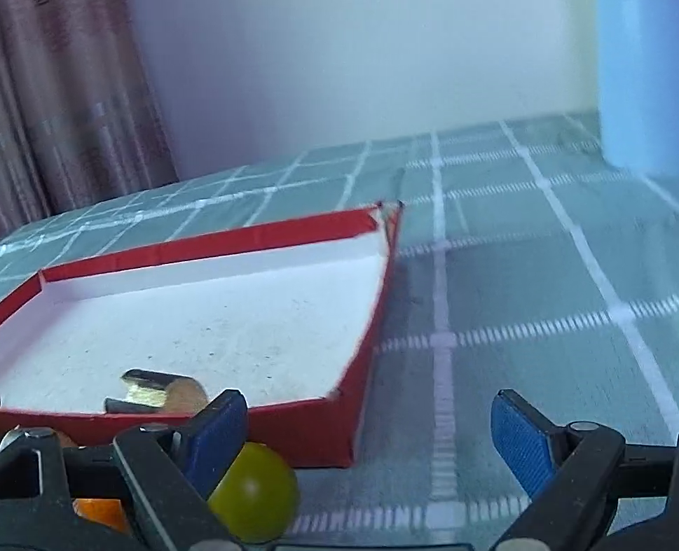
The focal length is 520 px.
| depth to the red box at <348, 424> | 19 cm |
| estimated depth of the tall blue jug at <670, 45> | 33 cm |
| point-to-point distance the red box at <348, 424>–the spot at pixel <504, 229> | 21 cm |
| depth order the green tomato at <254, 491> vs the spot at pixel <125, 58> - farther | the spot at pixel <125, 58> |
| the spot at pixel <292, 497> observed depth | 16 cm |
| additional distance the spot at pixel <176, 124> beyond the spot at pixel <343, 111> | 21 cm |
| distance camera to the spot at pixel <649, 93> | 36 cm |
